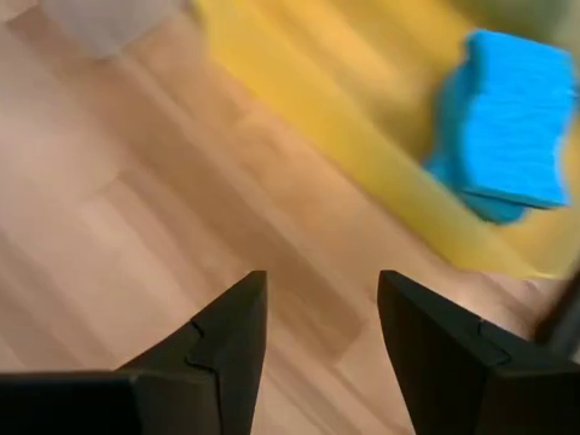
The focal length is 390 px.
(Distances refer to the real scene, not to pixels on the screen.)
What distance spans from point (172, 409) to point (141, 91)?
0.794ft

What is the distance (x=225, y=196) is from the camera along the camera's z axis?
24.5cm

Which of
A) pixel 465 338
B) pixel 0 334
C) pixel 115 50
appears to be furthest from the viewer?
pixel 115 50

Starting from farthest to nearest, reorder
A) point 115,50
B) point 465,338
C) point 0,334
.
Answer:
point 115,50
point 0,334
point 465,338

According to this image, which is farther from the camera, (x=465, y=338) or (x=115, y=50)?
(x=115, y=50)

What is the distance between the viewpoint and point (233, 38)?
0.261m

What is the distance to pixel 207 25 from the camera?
0.258 meters

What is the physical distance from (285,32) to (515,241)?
21.4cm

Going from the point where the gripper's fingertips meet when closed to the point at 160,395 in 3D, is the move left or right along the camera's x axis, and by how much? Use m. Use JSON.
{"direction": "left", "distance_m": 0.024}

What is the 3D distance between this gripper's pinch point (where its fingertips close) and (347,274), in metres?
0.143

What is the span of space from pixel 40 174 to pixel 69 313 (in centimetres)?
8.3

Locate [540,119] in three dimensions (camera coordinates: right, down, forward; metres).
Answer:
(0.148, -0.058, 0.228)

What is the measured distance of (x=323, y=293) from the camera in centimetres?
24.3

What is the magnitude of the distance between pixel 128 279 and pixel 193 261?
0.038 m

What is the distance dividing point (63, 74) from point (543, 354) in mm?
278

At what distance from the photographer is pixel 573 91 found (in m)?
0.236

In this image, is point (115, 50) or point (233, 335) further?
point (115, 50)

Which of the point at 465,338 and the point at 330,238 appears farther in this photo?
the point at 330,238

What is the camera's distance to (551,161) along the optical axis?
0.730 feet

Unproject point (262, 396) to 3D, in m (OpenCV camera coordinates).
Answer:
(-0.016, 0.104, 0.225)

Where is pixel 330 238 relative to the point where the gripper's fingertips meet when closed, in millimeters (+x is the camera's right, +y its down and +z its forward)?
(15, -5, 139)

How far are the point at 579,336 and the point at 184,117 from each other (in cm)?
29.2

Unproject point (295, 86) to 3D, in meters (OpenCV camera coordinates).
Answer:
(0.004, -0.088, 0.263)

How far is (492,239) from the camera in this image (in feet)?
0.642

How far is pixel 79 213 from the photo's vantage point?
22.9 centimetres

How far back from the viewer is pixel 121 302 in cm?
22.5

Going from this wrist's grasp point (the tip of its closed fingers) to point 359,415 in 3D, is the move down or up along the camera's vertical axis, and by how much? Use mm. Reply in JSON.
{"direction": "down", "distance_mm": 103}
